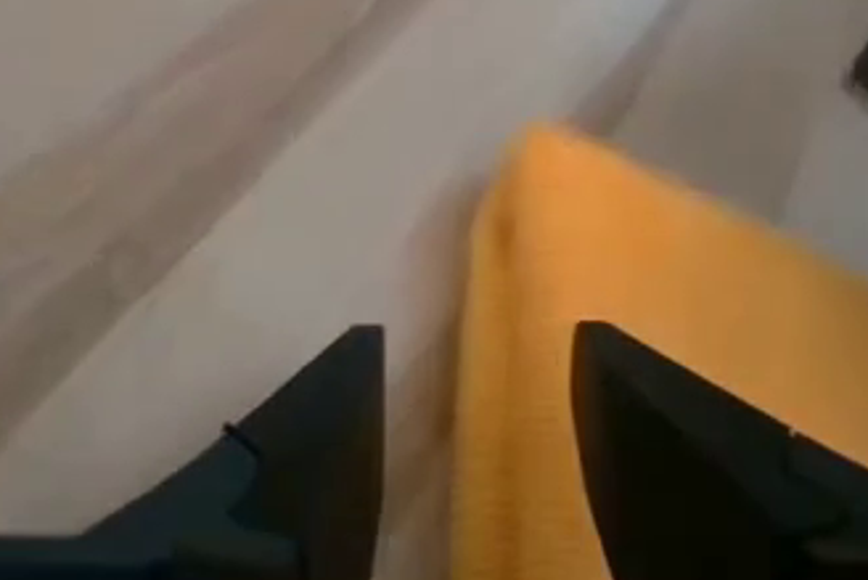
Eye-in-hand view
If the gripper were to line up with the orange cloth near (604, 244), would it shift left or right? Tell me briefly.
Hmm, right.
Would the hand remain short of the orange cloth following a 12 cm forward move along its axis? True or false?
False
